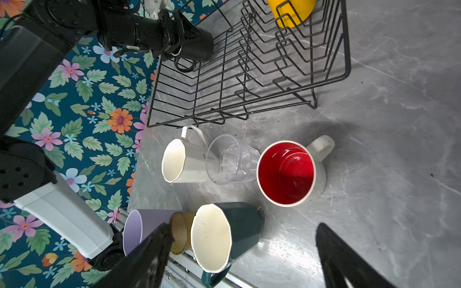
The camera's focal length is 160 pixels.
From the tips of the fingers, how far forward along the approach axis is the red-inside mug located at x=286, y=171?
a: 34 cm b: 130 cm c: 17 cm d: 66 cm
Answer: c
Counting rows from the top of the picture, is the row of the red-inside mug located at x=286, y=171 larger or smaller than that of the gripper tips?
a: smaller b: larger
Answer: a
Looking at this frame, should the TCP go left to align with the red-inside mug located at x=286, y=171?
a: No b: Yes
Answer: a
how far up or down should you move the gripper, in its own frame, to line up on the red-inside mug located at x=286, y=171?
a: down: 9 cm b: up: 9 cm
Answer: a
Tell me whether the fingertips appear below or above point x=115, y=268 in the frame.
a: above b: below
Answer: a
